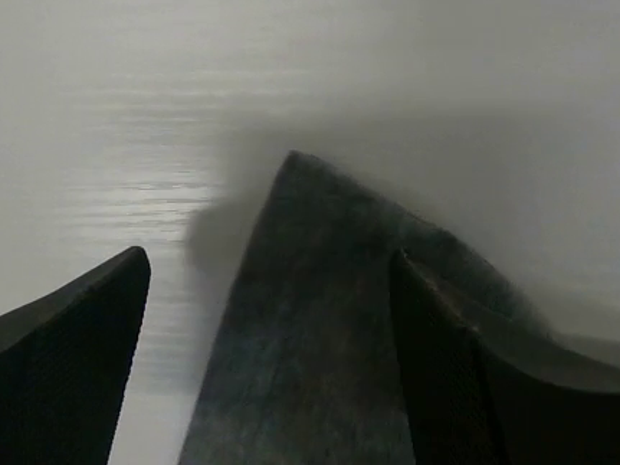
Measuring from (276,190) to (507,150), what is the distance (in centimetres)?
6.9

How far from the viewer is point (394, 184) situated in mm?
171

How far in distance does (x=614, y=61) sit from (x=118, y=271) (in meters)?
0.15

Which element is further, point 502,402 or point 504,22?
point 504,22

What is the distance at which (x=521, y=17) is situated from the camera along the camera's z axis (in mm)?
160

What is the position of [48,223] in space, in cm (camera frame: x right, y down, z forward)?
(-8.6, -0.3, 18.2)

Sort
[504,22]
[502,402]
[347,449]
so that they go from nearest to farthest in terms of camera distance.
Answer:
[502,402] < [504,22] < [347,449]

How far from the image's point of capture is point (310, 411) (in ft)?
0.59

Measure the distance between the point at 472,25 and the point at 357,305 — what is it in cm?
8.9

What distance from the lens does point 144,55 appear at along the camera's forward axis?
170 mm

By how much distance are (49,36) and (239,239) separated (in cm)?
8.8

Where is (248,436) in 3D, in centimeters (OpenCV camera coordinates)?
(-2.0, 6.5, 18.5)

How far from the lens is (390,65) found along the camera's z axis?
0.17 m

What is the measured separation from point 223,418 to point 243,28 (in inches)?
4.85

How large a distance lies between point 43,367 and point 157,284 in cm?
9.6

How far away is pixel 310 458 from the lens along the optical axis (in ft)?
0.60

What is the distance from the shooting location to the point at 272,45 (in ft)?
0.55

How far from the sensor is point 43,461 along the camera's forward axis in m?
0.09

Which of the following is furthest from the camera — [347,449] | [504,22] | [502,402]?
[347,449]

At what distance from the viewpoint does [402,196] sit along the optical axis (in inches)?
6.75

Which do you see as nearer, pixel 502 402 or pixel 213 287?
pixel 502 402

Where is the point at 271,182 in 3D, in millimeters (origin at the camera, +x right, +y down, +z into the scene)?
(-12, -16, 174)

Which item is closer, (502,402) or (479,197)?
(502,402)
